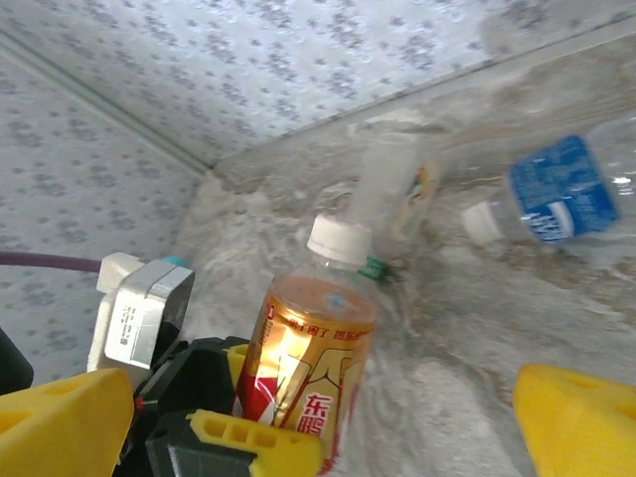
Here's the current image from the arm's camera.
How far in front of the end effector tip, along its axis, is the bottle at column 308, row 350 (millimetres)? Return JSON.
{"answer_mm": 71}
Find the left/right offset of the bottle at column 308, row 350 relative to the tips of the gripper. Measure in millimetres. Return JSON. Count right as positive.
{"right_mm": -6}
